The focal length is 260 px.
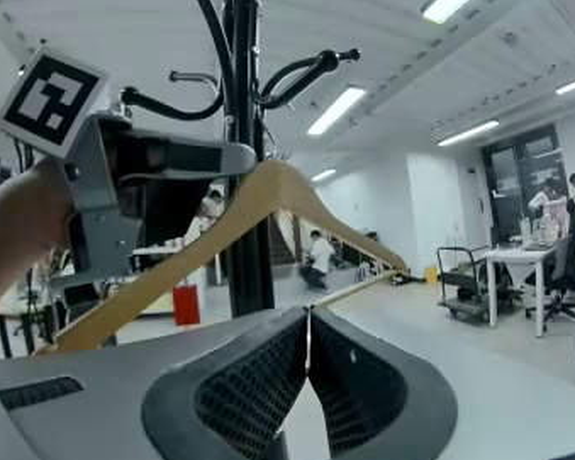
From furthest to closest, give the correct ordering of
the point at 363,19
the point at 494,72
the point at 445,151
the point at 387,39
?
the point at 445,151 → the point at 494,72 → the point at 387,39 → the point at 363,19

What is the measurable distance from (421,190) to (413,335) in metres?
2.658

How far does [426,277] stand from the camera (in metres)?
4.153

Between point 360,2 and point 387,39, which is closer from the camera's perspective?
point 360,2

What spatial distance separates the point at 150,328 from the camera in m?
3.143

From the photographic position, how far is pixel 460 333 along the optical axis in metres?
2.202

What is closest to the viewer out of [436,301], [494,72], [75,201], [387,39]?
[75,201]

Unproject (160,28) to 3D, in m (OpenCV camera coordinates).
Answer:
(-1.129, -1.658, 1.649)

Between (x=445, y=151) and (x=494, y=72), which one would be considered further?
(x=445, y=151)

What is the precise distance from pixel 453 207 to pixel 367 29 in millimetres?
3801

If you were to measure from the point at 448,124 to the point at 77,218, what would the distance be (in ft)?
16.968

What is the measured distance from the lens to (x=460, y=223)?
14.249ft

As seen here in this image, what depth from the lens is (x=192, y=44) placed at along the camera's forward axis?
6.316 feet

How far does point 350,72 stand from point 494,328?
3.135m

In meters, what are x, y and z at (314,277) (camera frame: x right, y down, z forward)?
(0.475, 0.849, 4.554)

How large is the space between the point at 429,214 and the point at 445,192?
60.7 centimetres

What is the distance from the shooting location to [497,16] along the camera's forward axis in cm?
120.5

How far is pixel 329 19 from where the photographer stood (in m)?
1.665

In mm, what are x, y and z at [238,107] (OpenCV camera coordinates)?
(-59, -139, 272)

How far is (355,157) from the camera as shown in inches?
193.79

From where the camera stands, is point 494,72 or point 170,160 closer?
point 170,160

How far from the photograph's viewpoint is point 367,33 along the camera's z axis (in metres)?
1.811

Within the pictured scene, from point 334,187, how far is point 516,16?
4.259m
